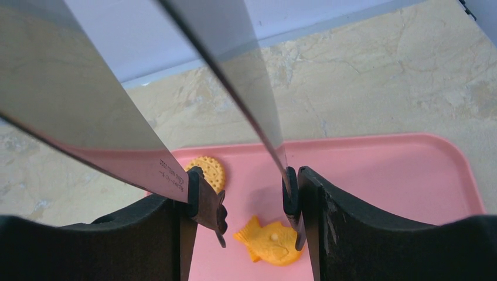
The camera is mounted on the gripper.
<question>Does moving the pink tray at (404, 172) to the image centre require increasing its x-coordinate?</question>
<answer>No</answer>
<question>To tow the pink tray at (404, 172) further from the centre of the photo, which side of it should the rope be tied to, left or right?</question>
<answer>Right</answer>
